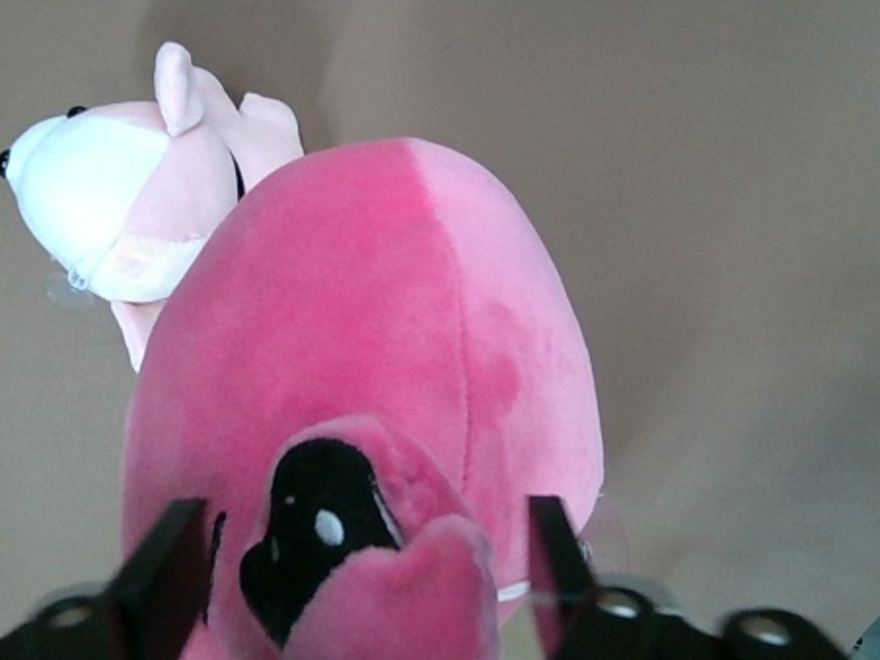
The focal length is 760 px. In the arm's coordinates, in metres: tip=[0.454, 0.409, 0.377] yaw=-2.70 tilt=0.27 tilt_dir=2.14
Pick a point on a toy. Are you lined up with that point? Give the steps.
Toy: at (365, 378)
Going straight down, the gripper lands at: (365, 524)
Offset right in the image ≈ 0.000 m
Offset up in the image ≈ 0.033 m
Image right, in the arm's axes = (cos(yaw), sin(yaw)) = (cos(-2.70), sin(-2.70)) = (-0.904, -0.427)
Image up, in the arm's axes = (-sin(yaw), cos(yaw)) = (0.427, -0.904)
Move = offset right · image right + offset up · image up = 0.000 · (-0.904, -0.427) + 0.033 · (0.427, -0.904) = (0.014, -0.030) m
New position = tip + move = (0.454, 0.409) + (0.014, -0.030) = (0.468, 0.379) m
Length of the move = √(0.014² + (-0.030)²) = 0.033 m
Lined up (within 0.02 m)? 0.033 ≥ 0.02, so no
